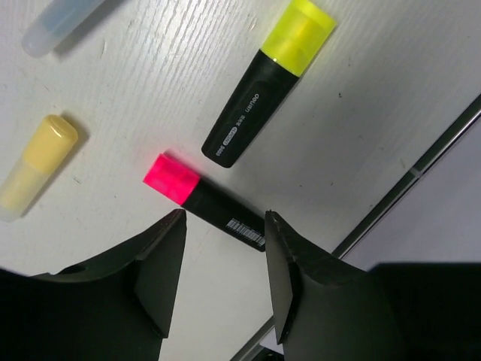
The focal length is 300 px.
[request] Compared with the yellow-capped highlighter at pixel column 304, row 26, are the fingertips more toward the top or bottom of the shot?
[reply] Bottom
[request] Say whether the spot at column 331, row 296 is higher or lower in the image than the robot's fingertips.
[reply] Lower
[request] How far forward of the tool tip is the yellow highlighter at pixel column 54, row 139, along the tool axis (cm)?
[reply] Roughly 6.4 cm
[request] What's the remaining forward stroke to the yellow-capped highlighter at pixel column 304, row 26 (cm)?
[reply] Roughly 7.4 cm
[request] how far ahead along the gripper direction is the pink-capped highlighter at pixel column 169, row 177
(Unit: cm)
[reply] Roughly 4.9 cm
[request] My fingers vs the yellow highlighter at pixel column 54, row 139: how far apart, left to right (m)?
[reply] 0.115 m to the left
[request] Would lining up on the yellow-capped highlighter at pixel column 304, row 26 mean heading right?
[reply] Yes
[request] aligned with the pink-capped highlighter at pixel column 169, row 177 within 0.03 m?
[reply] No
